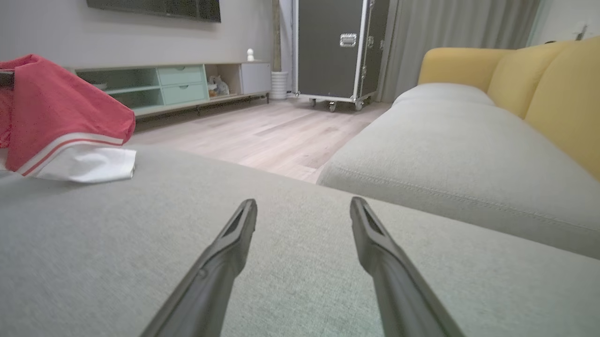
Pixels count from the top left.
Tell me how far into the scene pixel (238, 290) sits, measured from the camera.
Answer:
16.6 centimetres
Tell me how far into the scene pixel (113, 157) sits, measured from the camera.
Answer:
34.1 centimetres
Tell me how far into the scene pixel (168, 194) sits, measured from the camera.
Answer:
28.7 centimetres
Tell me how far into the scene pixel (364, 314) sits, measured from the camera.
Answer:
15.2 centimetres
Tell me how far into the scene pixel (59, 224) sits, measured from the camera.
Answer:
23.3 centimetres
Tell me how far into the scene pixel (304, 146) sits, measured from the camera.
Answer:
160.6 centimetres
